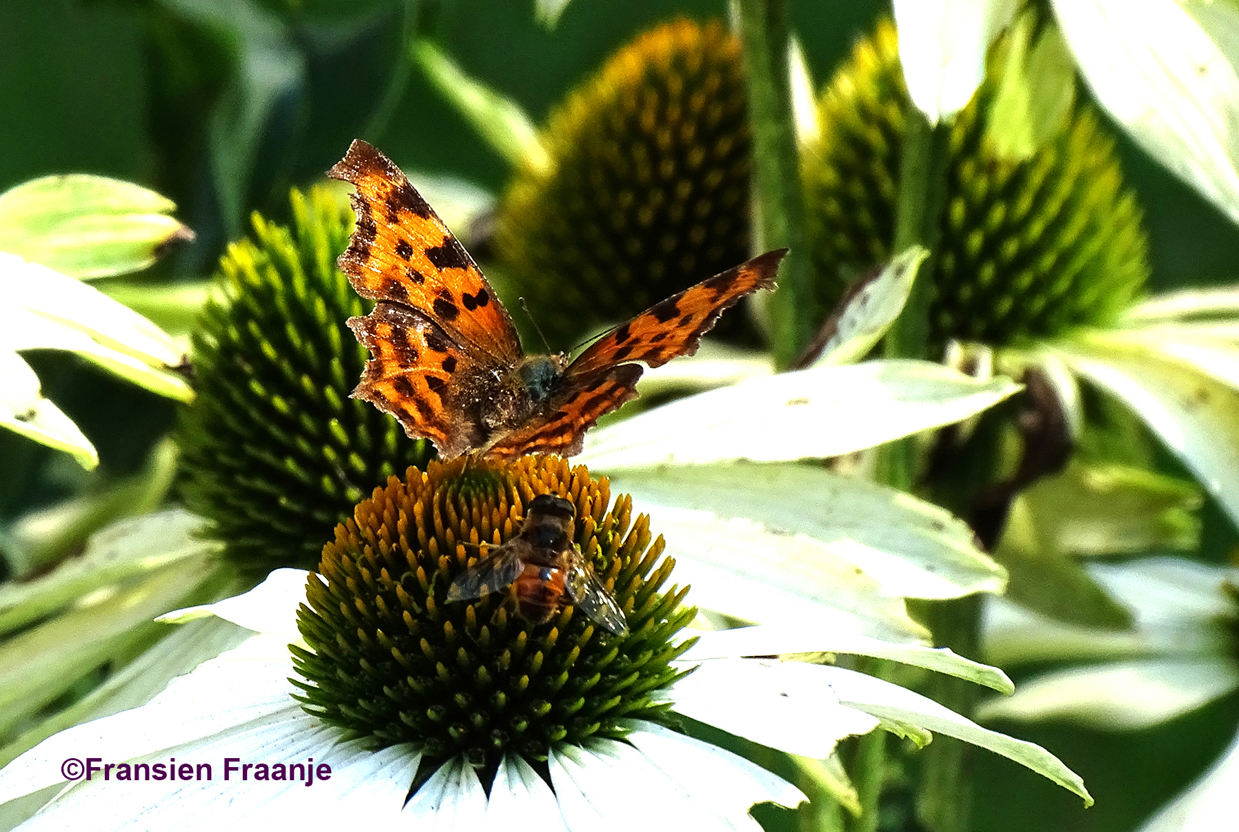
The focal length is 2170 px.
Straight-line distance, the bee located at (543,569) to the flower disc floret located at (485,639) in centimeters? 1.2 cm
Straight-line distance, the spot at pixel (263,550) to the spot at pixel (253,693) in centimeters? 4.0 cm
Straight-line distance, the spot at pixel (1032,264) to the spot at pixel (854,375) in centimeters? 7.1 cm
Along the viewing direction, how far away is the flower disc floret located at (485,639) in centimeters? 19.5 cm
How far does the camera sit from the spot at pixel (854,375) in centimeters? 21.8 cm
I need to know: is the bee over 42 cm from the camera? no
